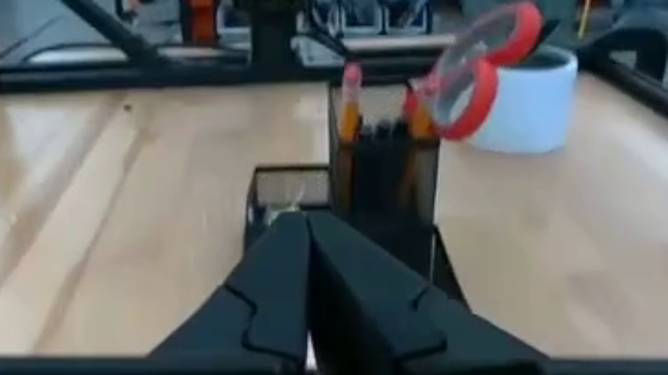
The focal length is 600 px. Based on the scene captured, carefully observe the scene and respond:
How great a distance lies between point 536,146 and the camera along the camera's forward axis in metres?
0.526

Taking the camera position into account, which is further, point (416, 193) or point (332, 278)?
point (416, 193)

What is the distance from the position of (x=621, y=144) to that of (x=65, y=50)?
66.5 centimetres

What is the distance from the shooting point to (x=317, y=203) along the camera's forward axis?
403mm

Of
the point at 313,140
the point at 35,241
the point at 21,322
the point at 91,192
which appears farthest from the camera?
the point at 313,140

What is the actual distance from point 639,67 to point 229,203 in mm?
534

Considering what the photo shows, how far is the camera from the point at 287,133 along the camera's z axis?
1.863 feet

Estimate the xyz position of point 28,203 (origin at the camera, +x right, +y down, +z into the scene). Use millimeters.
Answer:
(-243, 13, 447)

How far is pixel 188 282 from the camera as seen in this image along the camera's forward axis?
37.0 cm

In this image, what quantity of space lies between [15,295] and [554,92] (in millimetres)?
432

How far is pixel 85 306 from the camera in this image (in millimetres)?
345

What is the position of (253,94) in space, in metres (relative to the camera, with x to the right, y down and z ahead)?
(-0.092, -0.105, 0.659)

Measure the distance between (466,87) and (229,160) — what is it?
0.275 m

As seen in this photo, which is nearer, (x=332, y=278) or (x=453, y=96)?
(x=332, y=278)

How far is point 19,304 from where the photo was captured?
34.4cm

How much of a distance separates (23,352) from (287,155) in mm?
278

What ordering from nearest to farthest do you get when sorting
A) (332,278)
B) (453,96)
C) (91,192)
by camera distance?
(332,278) → (453,96) → (91,192)

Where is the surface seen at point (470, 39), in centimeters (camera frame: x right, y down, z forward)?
(6.6, -7.4, 30.1)

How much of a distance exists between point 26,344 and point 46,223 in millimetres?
128

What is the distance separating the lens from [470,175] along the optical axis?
497 millimetres

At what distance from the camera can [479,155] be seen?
0.527m

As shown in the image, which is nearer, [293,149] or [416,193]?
[416,193]

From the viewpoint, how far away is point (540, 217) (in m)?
0.444
